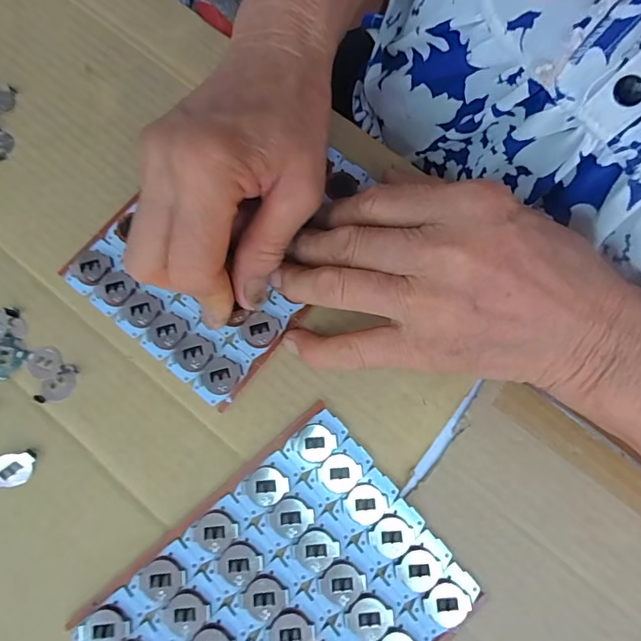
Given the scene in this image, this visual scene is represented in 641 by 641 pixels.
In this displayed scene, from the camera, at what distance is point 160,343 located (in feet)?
0.757

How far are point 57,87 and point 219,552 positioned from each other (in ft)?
0.901

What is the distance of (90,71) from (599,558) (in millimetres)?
377

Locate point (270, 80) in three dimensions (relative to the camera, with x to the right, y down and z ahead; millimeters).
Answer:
(-20, -100, 186)

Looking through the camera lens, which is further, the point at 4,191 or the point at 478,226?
the point at 4,191

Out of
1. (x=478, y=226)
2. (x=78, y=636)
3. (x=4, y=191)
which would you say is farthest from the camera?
(x=4, y=191)

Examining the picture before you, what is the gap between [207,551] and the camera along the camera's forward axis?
209 millimetres

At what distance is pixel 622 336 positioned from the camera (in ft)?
0.595

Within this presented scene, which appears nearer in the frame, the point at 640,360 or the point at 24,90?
the point at 640,360

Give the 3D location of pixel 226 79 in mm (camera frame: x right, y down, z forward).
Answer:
(-40, -102, 189)

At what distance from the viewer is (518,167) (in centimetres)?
23.2

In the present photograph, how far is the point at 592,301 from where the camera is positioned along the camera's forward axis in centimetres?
18.1

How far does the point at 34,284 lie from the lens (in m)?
0.243

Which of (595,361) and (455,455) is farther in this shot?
(455,455)

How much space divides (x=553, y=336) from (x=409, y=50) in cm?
17.4

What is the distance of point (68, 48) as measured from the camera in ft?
0.894

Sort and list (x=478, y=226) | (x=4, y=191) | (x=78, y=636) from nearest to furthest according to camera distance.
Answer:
(x=478, y=226) < (x=78, y=636) < (x=4, y=191)

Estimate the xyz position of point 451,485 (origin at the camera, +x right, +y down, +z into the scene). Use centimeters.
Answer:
(6.3, 8.0, 22.1)

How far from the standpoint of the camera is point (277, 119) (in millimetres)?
182

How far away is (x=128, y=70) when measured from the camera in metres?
0.271

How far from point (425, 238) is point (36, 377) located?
201 mm

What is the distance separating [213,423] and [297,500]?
5.5 centimetres

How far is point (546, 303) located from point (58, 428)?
0.232 meters
